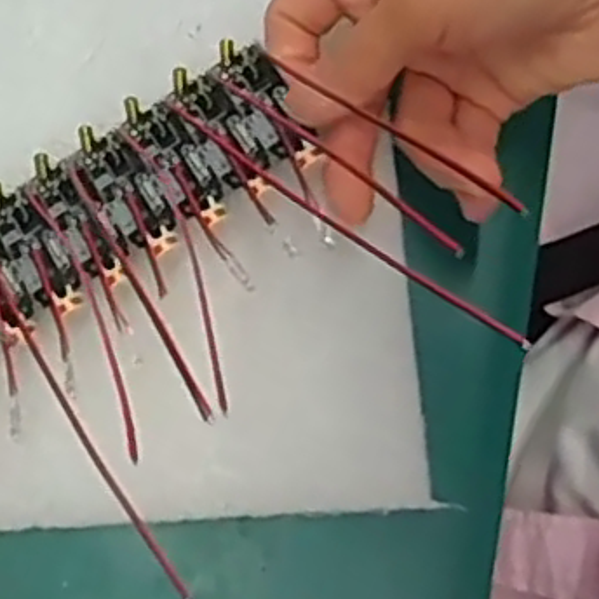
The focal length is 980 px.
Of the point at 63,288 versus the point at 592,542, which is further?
the point at 592,542

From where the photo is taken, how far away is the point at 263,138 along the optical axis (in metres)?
0.280

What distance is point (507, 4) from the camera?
0.792ft

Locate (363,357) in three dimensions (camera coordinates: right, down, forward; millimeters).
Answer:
(18, 16, 289)

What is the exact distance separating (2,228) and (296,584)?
13.2 cm

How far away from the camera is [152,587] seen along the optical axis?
283 mm

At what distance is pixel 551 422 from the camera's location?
0.400 meters

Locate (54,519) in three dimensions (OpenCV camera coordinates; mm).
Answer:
(-69, 61, 277)

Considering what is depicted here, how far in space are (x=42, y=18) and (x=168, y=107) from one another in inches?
2.17

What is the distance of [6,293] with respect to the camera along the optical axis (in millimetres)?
275

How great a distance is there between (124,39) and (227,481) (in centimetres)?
13.7

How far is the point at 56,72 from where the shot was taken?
29.3 cm

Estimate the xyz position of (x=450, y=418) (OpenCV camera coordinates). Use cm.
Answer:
(4.3, 3.4, 29.3)

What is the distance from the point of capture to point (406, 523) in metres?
0.287

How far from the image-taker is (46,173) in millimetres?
281

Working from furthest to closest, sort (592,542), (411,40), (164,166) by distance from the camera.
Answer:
(592,542)
(164,166)
(411,40)

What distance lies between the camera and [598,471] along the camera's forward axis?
0.381 m

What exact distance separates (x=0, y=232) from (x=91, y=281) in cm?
3.2

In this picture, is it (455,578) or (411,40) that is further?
(455,578)

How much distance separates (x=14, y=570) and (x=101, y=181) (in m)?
0.113

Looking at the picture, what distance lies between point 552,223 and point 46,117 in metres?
0.315

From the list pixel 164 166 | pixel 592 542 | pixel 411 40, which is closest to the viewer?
pixel 411 40

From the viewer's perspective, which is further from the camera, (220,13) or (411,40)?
(220,13)
